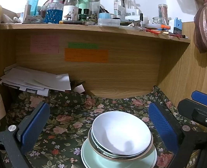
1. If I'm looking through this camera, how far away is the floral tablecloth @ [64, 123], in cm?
40.8 centimeters
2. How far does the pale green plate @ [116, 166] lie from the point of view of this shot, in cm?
23.5 centimeters
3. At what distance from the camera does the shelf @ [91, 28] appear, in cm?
31.1 centimeters
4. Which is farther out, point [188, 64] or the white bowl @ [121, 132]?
point [188, 64]
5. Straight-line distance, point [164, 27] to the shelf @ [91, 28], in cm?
29.7 centimeters
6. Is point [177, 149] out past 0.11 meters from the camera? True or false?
false
